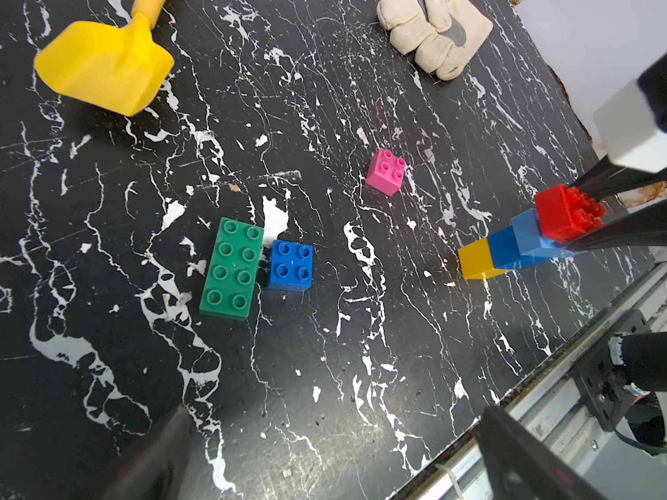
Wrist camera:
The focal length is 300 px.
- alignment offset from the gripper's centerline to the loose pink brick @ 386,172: 4.7 cm right, 2.5 cm up
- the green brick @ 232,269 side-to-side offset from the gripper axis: 7.2 cm left
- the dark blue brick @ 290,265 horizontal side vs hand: left
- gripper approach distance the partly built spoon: 17.4 cm
